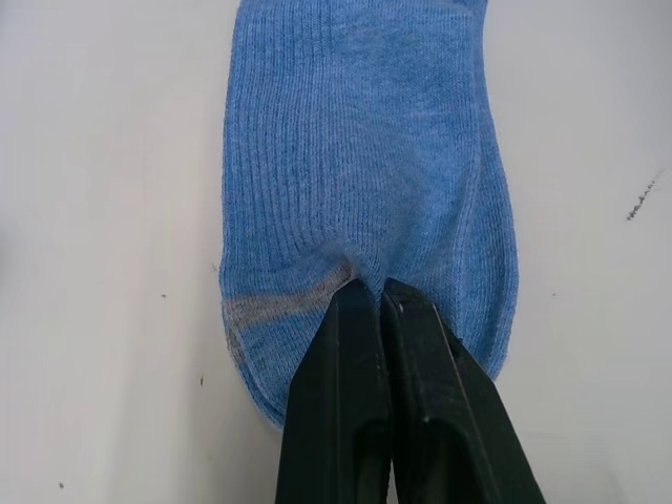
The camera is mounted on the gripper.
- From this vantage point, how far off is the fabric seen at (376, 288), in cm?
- ~9.0 cm
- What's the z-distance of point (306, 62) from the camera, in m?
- ~0.131 m
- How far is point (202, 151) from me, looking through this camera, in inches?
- ~5.5 in
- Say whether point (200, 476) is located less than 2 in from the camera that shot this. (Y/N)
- N
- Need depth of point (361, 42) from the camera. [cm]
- ~13.2 cm
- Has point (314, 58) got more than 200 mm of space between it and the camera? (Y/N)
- N
